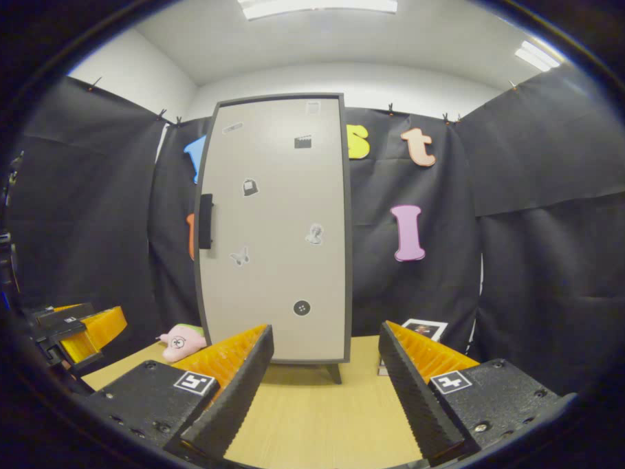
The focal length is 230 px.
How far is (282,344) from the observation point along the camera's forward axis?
1.614 ft

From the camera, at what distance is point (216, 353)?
94 millimetres

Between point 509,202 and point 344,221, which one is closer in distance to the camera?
point 344,221

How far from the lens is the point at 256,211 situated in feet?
1.68

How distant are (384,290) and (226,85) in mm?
2094

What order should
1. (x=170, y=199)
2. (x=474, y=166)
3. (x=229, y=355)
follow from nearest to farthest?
1. (x=229, y=355)
2. (x=474, y=166)
3. (x=170, y=199)

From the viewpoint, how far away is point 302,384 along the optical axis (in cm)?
54.2

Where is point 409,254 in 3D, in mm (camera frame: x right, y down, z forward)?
(520, 117, 1095)

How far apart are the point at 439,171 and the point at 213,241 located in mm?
1181

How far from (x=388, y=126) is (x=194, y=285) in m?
1.54

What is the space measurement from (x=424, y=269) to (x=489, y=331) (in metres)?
0.56

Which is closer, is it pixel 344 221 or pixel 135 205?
pixel 344 221

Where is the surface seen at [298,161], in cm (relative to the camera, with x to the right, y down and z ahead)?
(-3.5, -20.3, 51.5)

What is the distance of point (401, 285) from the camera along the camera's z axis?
110.9 cm

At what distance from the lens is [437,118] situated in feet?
3.38

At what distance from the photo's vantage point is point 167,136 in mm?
1104

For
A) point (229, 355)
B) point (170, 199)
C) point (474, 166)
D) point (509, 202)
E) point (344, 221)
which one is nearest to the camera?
point (229, 355)

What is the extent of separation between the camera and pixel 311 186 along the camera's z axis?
1.669ft

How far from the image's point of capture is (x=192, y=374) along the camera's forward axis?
6.4 centimetres

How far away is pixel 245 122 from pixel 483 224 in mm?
1114

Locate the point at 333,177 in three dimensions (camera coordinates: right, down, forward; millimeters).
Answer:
(48, -156, 507)

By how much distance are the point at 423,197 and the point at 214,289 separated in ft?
3.71

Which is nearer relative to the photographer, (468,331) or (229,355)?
(229,355)
